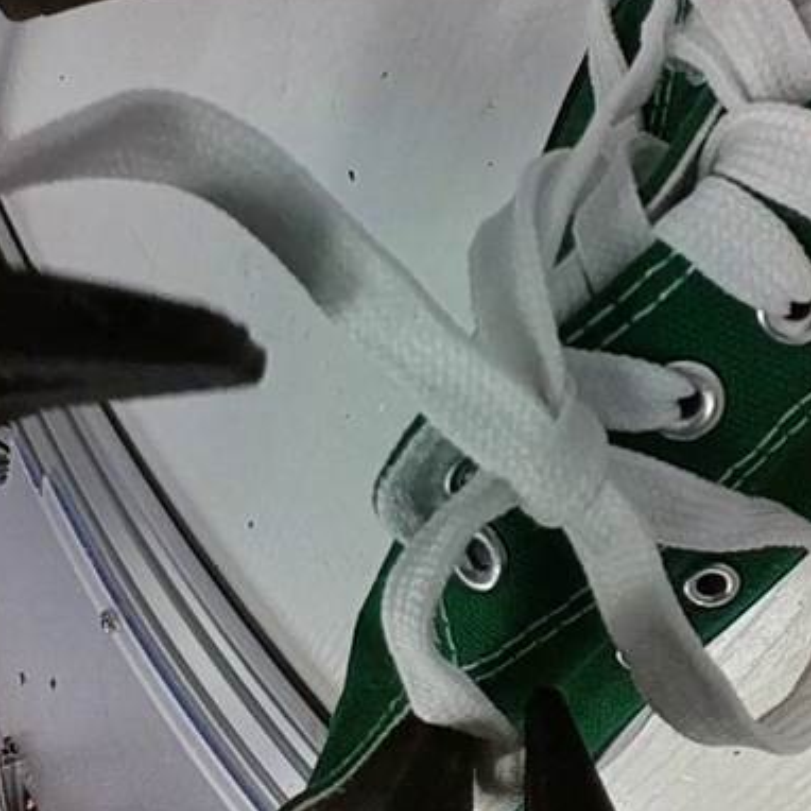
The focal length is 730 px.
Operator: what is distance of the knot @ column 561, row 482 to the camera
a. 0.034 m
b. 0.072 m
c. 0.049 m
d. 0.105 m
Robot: b.
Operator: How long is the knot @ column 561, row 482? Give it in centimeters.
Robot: 1.2 cm
